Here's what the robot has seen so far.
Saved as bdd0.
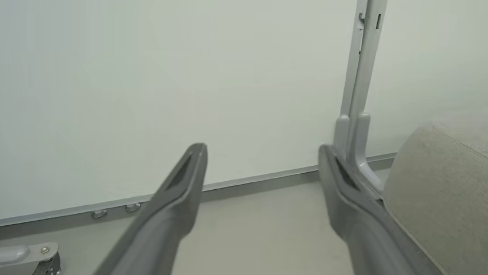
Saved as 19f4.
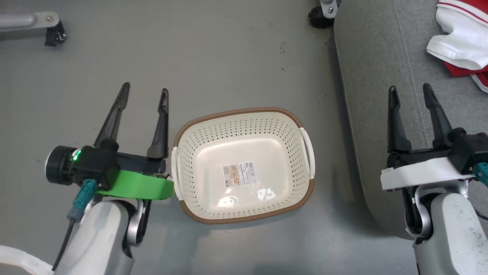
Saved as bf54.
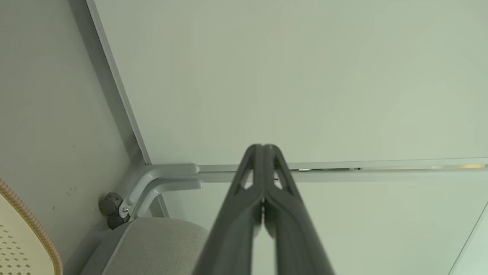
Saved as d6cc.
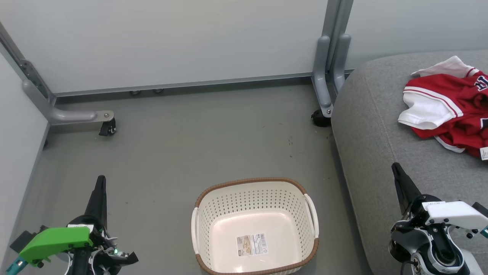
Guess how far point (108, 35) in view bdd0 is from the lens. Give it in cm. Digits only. 54.0
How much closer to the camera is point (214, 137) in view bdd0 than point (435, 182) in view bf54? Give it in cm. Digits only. 18.3
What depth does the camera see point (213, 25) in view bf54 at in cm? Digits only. 68.0
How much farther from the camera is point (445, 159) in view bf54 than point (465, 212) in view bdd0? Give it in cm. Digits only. 40.4
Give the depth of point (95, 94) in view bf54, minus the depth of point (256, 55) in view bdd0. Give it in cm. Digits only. 15.9
